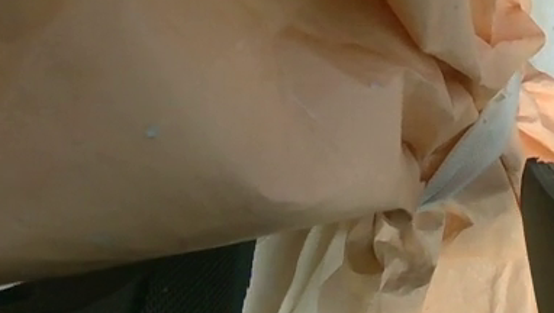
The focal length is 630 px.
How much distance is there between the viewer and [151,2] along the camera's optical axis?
0.089 metres

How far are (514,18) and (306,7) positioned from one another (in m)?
0.052

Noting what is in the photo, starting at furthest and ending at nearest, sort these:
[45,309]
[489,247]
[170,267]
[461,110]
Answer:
1. [489,247]
2. [461,110]
3. [170,267]
4. [45,309]

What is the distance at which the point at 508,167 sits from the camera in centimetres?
14.2

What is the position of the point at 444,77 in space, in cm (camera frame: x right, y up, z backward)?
(3.1, 1.5, -11.4)

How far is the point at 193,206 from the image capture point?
0.093 metres

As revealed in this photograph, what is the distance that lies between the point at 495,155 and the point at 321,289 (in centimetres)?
5.4

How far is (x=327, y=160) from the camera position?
9.8 cm

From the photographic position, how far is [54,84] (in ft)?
0.286

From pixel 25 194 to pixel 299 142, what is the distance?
3.7 cm

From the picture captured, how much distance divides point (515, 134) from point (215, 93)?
3.28 inches

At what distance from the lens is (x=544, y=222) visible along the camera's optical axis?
4.80 inches

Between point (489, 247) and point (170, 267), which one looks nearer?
point (170, 267)

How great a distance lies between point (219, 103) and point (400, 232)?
5.3 cm

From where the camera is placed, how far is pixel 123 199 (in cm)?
9.0

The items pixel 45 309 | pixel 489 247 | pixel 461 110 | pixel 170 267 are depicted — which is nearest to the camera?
pixel 45 309

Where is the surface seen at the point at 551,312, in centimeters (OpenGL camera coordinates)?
(5.3, -3.1, -11.7)

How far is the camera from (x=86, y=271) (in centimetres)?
9.2

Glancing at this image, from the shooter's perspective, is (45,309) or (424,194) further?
(424,194)

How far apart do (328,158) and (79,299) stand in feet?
0.131

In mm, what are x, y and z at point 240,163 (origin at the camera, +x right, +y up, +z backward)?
(-5, -1, -91)

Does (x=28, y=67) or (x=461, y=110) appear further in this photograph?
(x=461, y=110)

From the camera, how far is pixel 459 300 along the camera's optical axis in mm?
143
